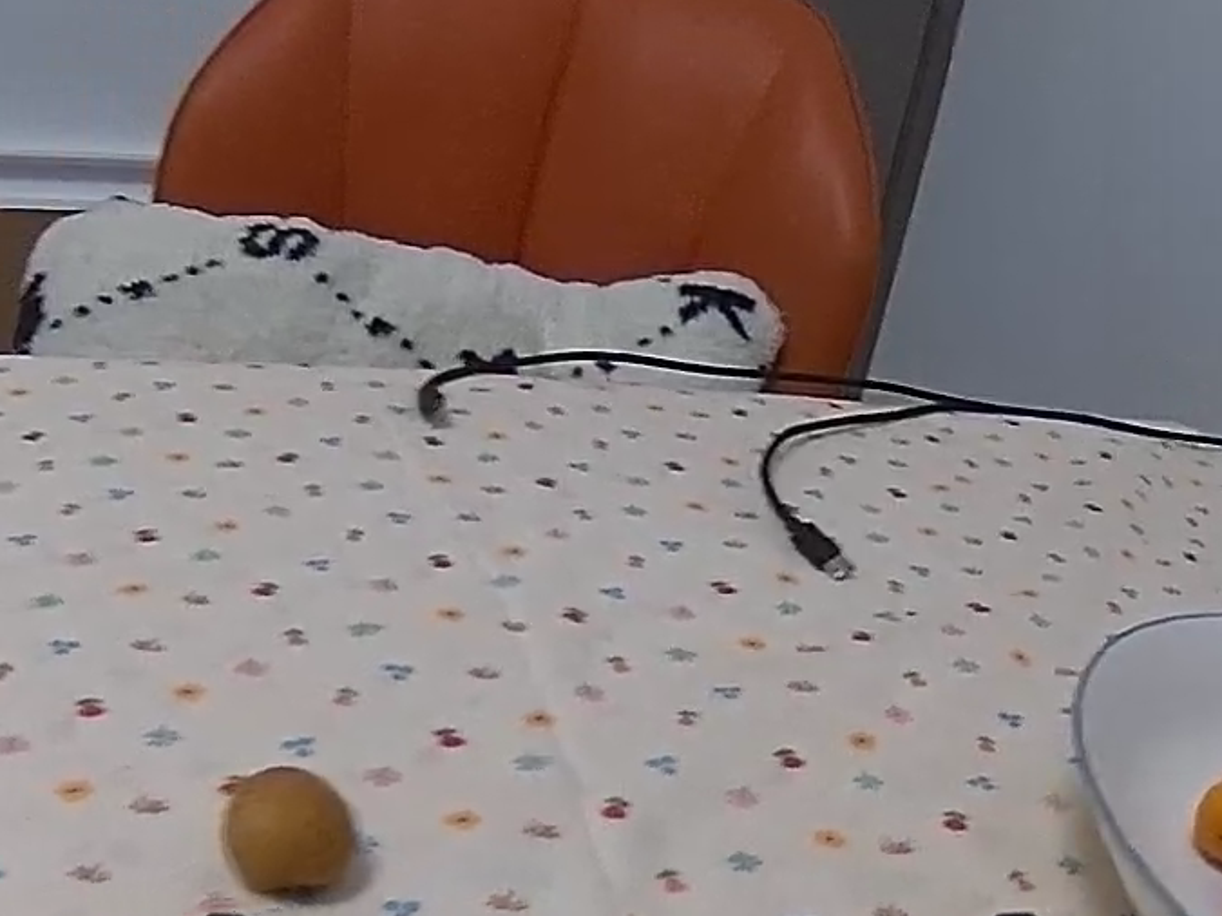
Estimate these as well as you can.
Imagine wiping the image blank with a sideways stroke beginning at the right border. Does the brown kiwi-like fruit at (288, 830) vanish ahead of the centre point? -> no
In OpenGL-style texture coordinates with v = 0 at the bottom of the image, which has the smaller v, the brown kiwi-like fruit at (288, 830) or the orange chair at (524, 114)? -> the brown kiwi-like fruit
